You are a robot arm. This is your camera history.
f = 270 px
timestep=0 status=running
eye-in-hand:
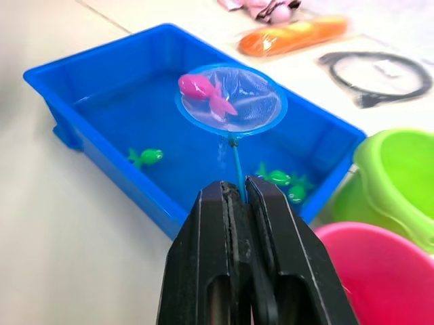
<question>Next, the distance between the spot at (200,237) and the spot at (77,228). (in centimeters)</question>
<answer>I'd say 22.3 centimetres.</answer>
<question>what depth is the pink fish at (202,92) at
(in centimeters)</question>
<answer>It's about 18.7 centimetres away.</answer>
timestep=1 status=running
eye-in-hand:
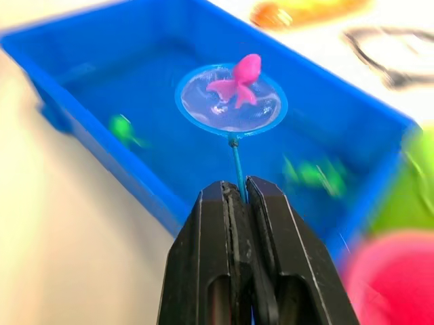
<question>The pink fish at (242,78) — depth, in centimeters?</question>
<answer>18.7 centimetres, roughly.</answer>
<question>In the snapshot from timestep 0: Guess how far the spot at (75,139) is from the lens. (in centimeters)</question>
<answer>Its depth is about 28.7 centimetres.</answer>
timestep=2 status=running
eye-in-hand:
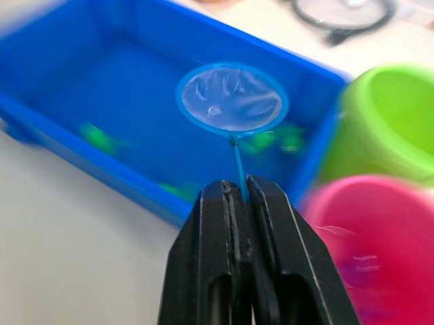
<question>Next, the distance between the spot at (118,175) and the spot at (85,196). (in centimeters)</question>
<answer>7.7 centimetres or so.</answer>
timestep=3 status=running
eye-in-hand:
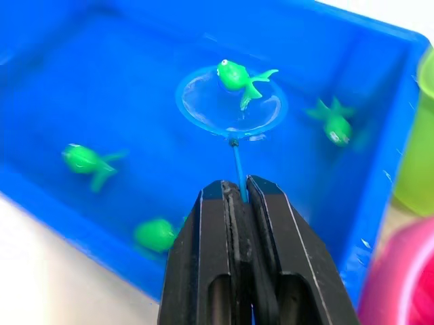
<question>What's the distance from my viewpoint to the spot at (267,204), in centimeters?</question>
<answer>Approximately 7.0 centimetres.</answer>
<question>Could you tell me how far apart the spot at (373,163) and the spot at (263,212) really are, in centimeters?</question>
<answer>Just about 8.1 centimetres.</answer>
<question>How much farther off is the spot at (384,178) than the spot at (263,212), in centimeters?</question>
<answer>Close to 4.8 centimetres.</answer>
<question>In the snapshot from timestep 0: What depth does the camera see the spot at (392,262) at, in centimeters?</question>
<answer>The spot at (392,262) sits about 16.5 centimetres away.</answer>
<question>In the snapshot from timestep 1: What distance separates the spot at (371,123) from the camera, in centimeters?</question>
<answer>Looks like 22.1 centimetres.</answer>
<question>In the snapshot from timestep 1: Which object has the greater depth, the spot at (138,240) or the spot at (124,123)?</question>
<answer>Probably the spot at (124,123).</answer>
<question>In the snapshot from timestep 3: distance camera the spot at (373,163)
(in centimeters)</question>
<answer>It's about 12.2 centimetres away.</answer>
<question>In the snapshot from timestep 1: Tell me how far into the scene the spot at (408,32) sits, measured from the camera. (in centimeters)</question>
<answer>About 45.5 centimetres.</answer>
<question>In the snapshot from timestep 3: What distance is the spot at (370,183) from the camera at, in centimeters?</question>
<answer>It's 11.6 centimetres away.</answer>
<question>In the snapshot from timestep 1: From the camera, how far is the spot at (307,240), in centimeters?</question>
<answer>I'd say 6.1 centimetres.</answer>
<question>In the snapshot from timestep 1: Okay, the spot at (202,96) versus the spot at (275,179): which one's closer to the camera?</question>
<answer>the spot at (202,96)</answer>
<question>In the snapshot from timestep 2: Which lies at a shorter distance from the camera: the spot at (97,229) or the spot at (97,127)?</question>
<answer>That would be the spot at (97,229).</answer>
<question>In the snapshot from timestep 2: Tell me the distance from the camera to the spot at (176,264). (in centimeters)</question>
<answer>Around 6.0 centimetres.</answer>
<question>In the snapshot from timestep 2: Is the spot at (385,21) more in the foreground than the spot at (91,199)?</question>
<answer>no</answer>
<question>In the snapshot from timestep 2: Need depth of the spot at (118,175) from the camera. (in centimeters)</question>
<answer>About 19.0 centimetres.</answer>
